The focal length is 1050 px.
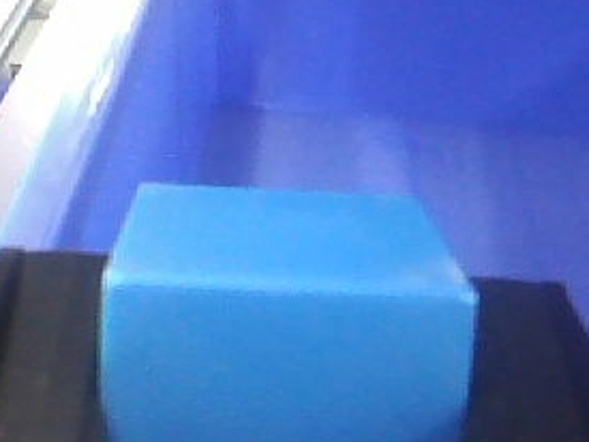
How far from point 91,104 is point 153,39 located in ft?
0.287

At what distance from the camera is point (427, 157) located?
63.3cm

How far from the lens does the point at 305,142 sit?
25.10 inches

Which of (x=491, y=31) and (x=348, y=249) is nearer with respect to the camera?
(x=348, y=249)

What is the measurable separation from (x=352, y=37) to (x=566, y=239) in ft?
0.558

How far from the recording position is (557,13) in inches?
24.17

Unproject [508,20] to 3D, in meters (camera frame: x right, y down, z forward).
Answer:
(0.126, -0.118, 0.618)

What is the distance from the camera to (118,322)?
0.094m

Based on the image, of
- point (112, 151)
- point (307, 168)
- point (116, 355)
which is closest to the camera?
point (116, 355)

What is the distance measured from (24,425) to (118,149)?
0.290 m

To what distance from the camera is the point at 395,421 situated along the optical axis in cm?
9.8

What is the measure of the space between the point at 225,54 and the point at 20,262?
0.537m

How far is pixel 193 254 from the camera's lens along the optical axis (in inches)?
3.97

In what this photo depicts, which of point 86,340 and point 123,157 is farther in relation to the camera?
point 123,157

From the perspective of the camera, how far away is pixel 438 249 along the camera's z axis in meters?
0.107

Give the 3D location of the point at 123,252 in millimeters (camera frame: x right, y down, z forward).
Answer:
(-16, 3, 100)

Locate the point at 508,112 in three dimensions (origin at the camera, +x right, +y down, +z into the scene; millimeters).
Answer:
(132, -67, 651)

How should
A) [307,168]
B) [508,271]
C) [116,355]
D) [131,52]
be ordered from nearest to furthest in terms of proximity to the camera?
[116,355] → [131,52] → [508,271] → [307,168]

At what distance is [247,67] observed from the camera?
0.645 m

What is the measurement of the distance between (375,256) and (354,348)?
11 mm

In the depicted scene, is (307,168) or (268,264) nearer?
(268,264)

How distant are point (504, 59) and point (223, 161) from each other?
0.179 m

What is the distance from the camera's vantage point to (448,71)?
25.11 inches
